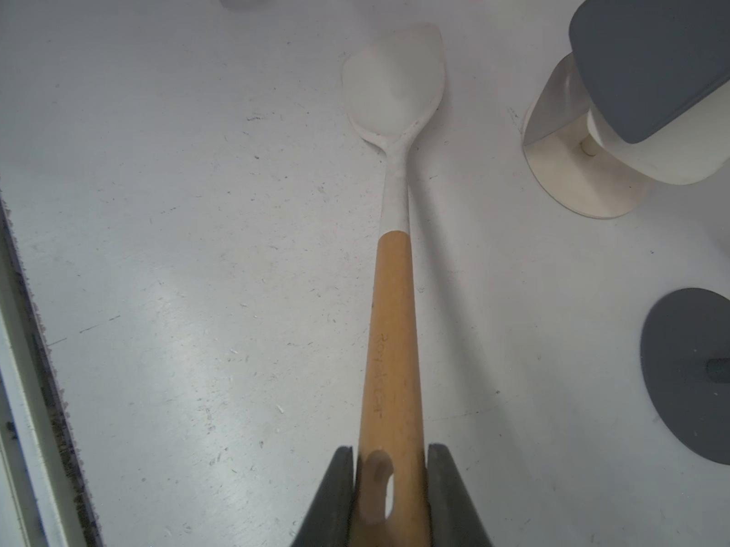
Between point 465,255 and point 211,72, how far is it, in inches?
About 10.7 inches.
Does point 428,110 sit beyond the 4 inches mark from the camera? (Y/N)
Y.
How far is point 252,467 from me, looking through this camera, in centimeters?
About 20.0 centimeters.
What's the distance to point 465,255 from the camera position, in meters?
About 0.267 meters.
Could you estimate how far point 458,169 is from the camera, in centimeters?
About 28.9 centimeters.
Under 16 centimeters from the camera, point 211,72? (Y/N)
N.
